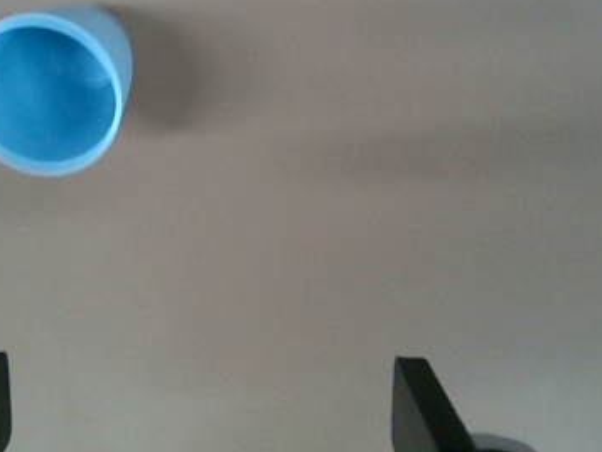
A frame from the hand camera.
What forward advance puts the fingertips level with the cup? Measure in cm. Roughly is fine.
25 cm
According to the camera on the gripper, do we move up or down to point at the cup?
up
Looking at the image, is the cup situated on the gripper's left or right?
left
